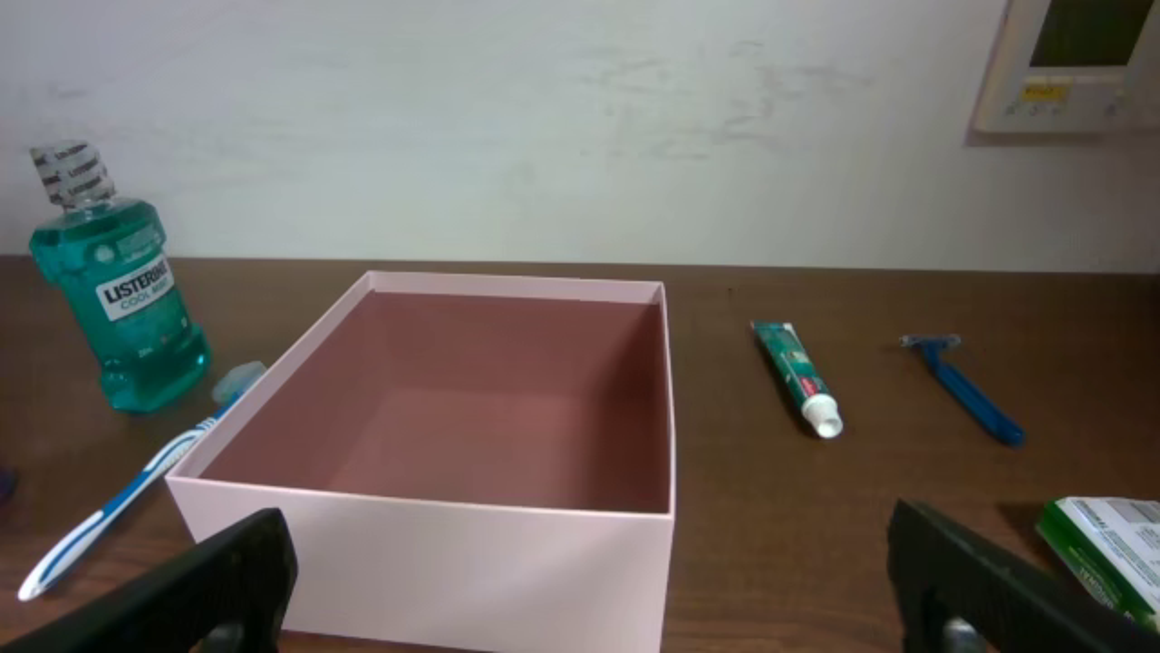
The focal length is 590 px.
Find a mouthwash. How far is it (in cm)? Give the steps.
Pixel: (98, 254)
Edge pixels: (49, 145), (178, 395)
Apparent span = √((178 - 49)² + (395 - 145)²) = 281 px
Physical span ≈ 17.6 cm
Distance = focal length · physical span / apparent span = 590 · 17.6 / 281 = 37.0 cm
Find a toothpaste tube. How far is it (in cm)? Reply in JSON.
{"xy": [816, 401], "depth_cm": 38.0}
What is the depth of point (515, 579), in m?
0.225
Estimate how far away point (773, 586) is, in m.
0.284
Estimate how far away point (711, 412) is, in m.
0.405
